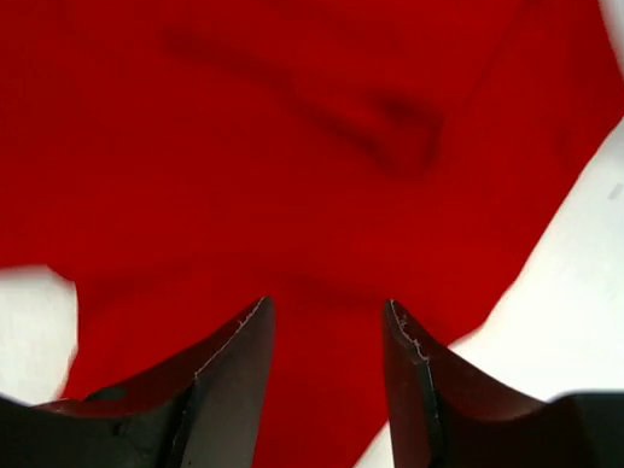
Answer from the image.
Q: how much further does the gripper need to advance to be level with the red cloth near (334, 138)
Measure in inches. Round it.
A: Something like 5 in.
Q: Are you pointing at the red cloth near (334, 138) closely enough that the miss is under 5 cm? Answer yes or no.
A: Yes
